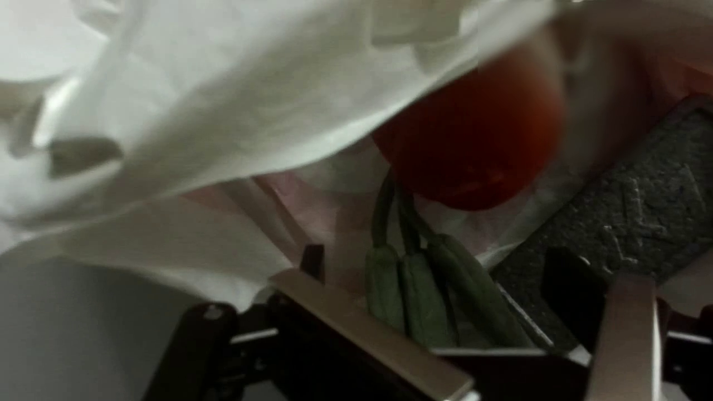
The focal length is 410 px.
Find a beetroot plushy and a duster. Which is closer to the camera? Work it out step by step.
Beetroot plushy: pixel (485, 140), depth ≈ 14.1 cm
Duster: pixel (641, 206), depth ≈ 17.9 cm
Compare the depths: 14.1 < 17.9
Closer to the camera: beetroot plushy
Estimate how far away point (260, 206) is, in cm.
22.3
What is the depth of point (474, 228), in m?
0.229
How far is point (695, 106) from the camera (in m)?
0.169
